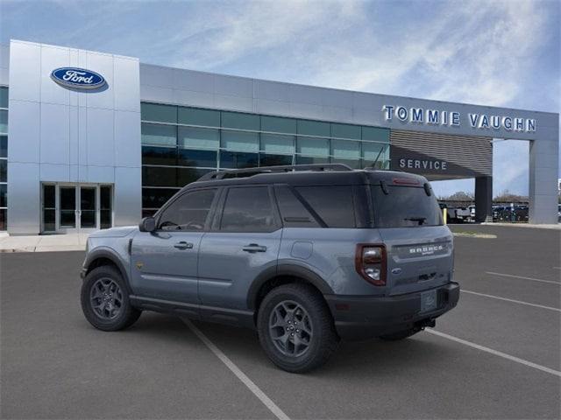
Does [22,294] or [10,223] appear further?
[10,223]

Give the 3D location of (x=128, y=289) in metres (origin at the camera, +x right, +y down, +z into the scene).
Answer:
(-1.83, 0.95, 6.04)

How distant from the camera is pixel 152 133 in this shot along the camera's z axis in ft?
84.2

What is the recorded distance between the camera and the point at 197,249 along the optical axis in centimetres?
536

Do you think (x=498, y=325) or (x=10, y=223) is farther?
(x=10, y=223)

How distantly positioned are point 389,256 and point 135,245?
3.12m

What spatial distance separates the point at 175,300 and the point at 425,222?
2.80m

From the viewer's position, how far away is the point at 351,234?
4406 mm

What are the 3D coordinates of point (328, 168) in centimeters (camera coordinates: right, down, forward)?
(51, -44, 532)

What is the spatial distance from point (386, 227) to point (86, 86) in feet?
71.9

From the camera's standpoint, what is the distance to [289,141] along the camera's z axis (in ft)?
96.8

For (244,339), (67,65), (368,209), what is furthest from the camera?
(67,65)

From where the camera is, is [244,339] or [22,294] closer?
[244,339]

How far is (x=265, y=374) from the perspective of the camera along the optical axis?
4645 millimetres

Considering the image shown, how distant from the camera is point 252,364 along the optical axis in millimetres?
4910

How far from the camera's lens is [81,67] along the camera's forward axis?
2316 centimetres

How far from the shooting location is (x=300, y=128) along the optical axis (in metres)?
29.8

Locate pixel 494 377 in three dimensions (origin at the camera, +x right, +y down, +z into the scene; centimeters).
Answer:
(195, 153, 458)

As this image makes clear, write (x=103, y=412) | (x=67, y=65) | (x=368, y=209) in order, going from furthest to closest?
(x=67, y=65), (x=368, y=209), (x=103, y=412)

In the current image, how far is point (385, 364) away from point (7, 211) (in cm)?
2220

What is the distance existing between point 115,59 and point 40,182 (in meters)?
6.75

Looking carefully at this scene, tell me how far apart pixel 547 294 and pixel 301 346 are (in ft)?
20.6

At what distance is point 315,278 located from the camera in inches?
178
